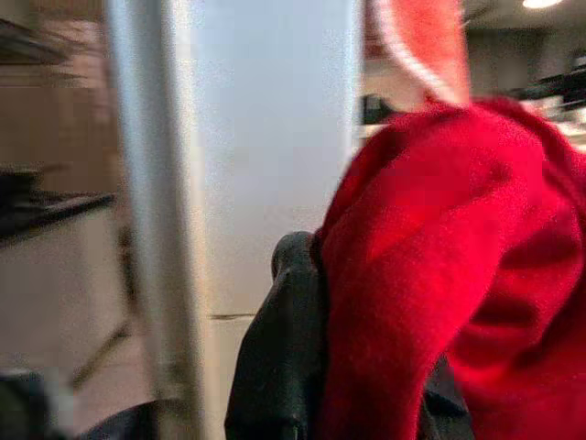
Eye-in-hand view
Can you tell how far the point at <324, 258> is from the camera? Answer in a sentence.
The point at <324, 258> is at a depth of 71 mm.
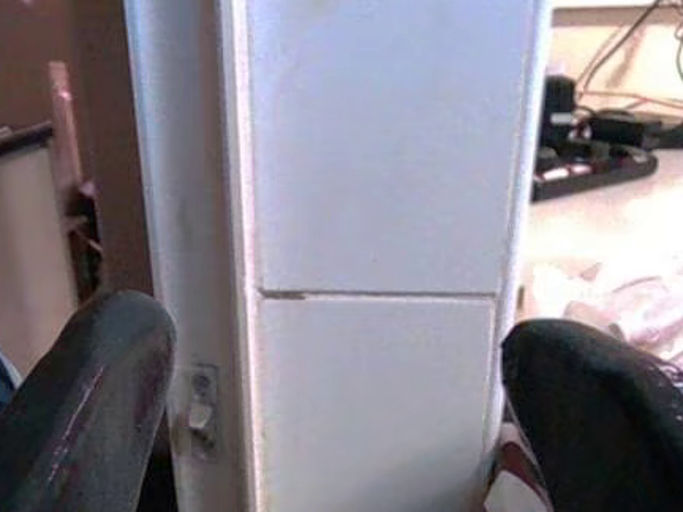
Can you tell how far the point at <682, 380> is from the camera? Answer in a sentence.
The point at <682, 380> is at a depth of 78 mm.
